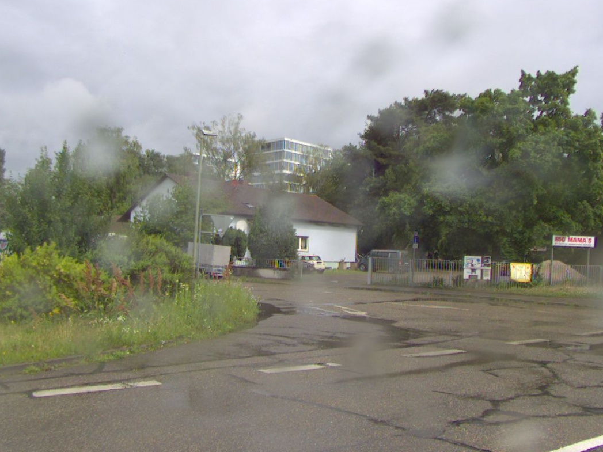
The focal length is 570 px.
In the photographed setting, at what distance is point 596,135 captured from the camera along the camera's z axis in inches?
1045

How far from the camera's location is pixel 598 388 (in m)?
7.44

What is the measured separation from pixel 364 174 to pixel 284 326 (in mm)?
53619

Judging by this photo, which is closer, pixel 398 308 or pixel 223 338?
pixel 223 338

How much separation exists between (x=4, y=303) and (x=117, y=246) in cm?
393

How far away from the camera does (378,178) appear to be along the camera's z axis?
65.9 m

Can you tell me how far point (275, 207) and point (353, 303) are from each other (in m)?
17.6

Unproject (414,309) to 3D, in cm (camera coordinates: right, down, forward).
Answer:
(326, 238, 1715)

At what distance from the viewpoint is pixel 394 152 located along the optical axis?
6879 cm

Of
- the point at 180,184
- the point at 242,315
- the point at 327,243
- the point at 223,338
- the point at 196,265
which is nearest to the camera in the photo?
the point at 223,338

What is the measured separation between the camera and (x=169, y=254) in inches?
561

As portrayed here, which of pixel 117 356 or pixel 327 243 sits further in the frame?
pixel 327 243

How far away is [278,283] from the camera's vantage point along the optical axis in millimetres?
27190

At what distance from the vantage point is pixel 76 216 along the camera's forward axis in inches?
517

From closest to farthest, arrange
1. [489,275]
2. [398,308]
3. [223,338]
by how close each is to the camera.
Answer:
1. [223,338]
2. [398,308]
3. [489,275]

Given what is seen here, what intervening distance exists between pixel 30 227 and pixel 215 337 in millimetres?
5158

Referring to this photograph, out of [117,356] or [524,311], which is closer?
[117,356]

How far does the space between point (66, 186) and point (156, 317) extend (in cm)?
545

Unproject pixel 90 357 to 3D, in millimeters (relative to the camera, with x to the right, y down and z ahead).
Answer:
(-3009, 1804, 7684)

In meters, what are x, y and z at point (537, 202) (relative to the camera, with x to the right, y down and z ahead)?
(10.71, -0.95, 28.03)

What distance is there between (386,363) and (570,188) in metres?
27.4

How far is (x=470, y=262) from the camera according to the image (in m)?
27.1

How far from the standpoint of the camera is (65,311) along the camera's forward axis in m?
10.2
